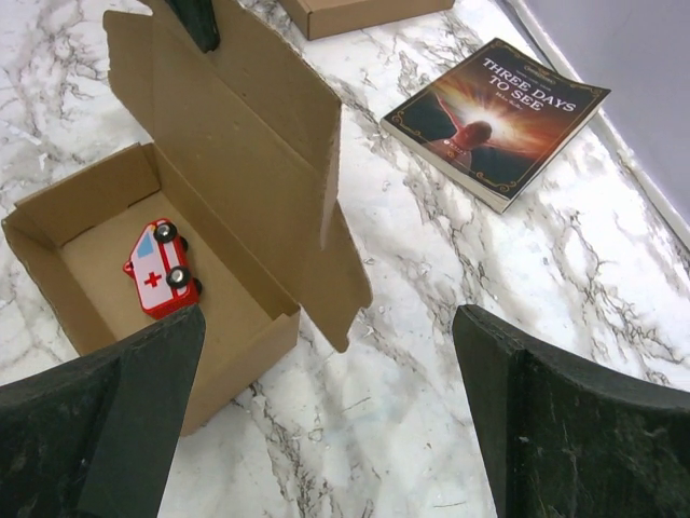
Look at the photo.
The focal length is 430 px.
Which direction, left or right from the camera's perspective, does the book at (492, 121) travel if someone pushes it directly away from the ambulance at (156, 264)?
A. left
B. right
B.
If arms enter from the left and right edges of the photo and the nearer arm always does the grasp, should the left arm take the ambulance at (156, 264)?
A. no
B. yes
B.
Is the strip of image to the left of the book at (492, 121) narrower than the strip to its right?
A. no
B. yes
A.
